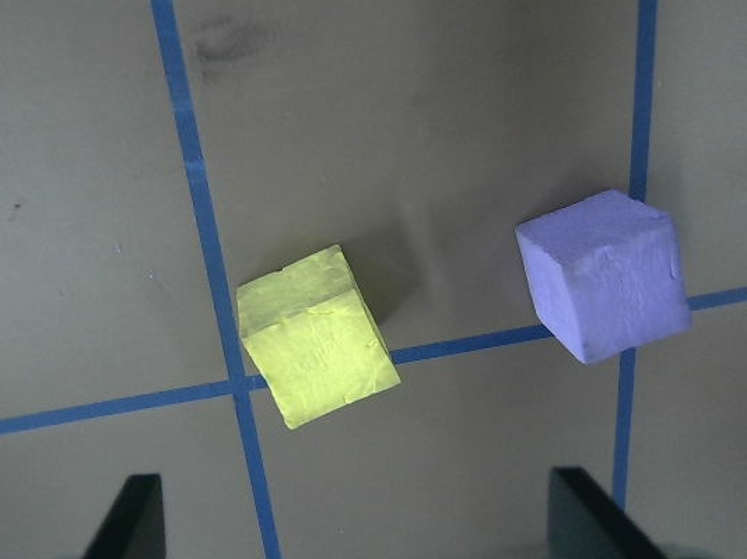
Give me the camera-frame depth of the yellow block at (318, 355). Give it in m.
I'd estimate 0.311 m.
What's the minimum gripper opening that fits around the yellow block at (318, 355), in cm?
My estimate is 6.1 cm.
